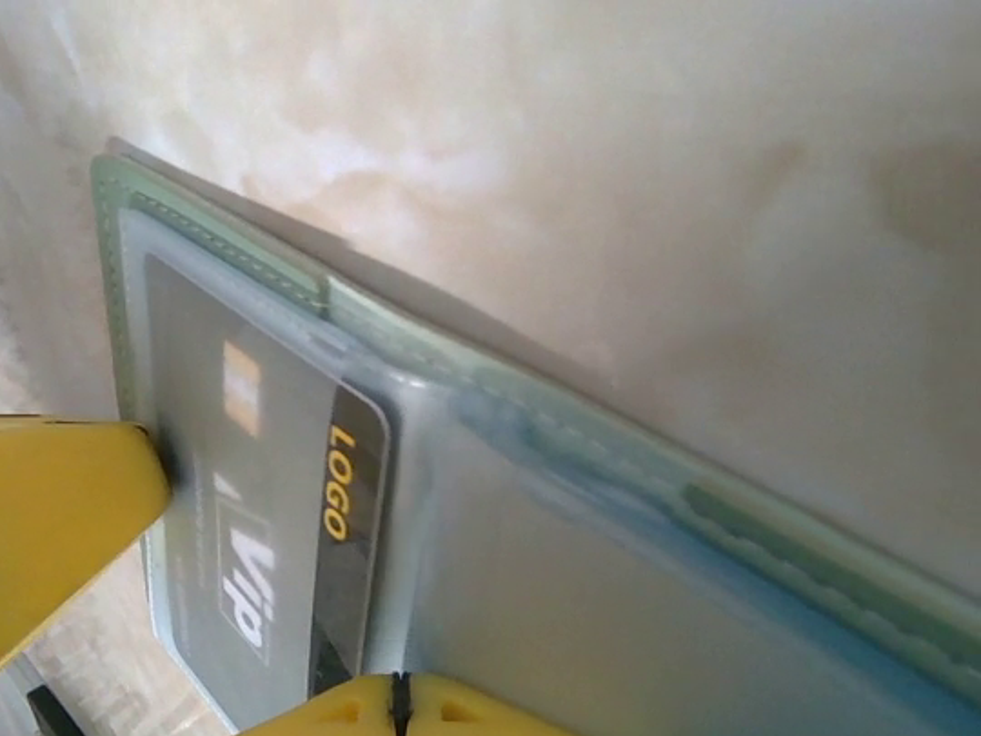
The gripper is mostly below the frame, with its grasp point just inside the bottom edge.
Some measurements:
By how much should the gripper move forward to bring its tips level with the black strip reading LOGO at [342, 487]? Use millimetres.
13 mm.

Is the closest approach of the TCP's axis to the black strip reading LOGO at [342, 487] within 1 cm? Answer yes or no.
No.

